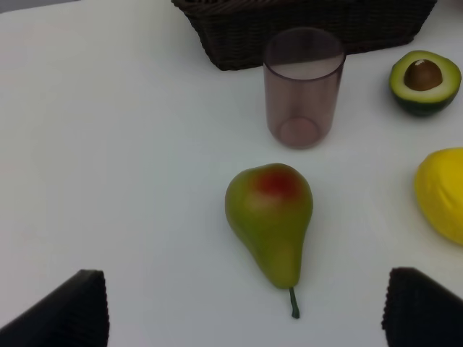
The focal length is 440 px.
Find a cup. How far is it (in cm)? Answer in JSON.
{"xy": [304, 86], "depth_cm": 35.3}
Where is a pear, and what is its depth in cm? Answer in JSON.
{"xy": [270, 217], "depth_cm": 33.3}
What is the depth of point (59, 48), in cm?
53.6
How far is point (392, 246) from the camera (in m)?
0.37
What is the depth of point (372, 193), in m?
0.40
